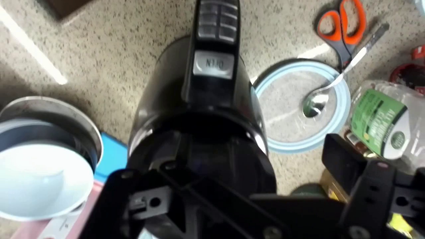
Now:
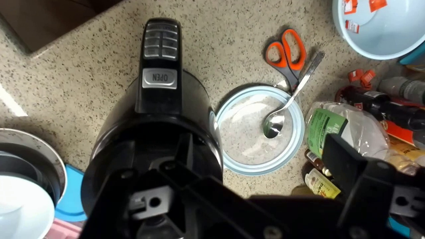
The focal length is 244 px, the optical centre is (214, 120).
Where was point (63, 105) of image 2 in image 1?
[96, 75]
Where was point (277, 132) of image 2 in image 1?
[318, 112]
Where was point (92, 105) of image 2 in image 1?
[125, 76]
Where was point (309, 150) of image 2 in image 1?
[350, 131]
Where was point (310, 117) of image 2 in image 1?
[358, 96]
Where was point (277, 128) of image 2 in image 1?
[319, 108]
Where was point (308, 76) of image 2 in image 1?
[364, 52]
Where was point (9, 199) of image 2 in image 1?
[52, 164]
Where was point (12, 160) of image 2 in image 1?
[50, 129]
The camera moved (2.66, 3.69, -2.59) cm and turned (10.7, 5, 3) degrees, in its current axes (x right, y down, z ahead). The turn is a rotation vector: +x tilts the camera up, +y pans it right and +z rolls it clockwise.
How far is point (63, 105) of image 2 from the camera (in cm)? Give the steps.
Same point in image 1: (96, 75)
Lens distortion: small
Corrected for the turn = (96, 75) rotated by (-10.7, -5, -3) degrees = (69, 127)
Disparity in y = 127 - 105 = 22 px
Pixels from centre = 127 - 120 = 7 px
Depth = (focal length × move down - pixels from centre × move ahead) / disparity = (244 × 3.69 - 7 × (-2.59)) / 22 = (900.36 - (-18.13)) / 22 = 918.49 / 22 = 41.7 cm
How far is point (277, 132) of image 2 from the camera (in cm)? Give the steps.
Same point in image 1: (318, 112)
Lens distortion: small
Corrected for the turn = (318, 112) rotated by (-10.7, -5, -3) degrees = (295, 153)
Disparity in y = 153 - 132 = 21 px
Pixels from centre = 153 - 120 = 33 px
Depth = (focal length × move down - pixels from centre × move ahead) / disparity = (244 × 3.69 - 33 × (-2.59)) / 21 = (900.36 - (-85.47)) / 21 = 985.83 / 21 = 46.9 cm
